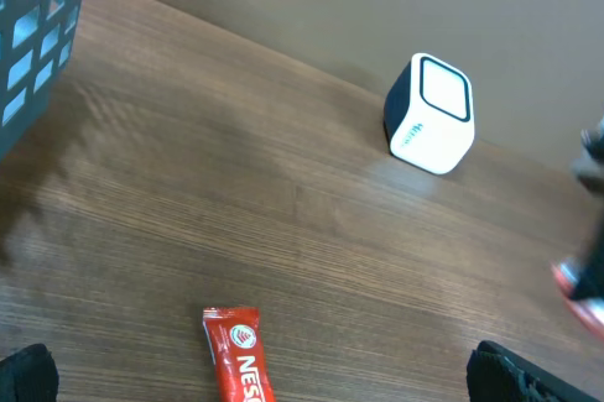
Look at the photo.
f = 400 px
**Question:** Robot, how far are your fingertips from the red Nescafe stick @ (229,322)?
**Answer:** My estimate: 130 mm.

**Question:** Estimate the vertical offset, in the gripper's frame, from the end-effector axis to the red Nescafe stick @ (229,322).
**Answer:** Shift 75 mm down.

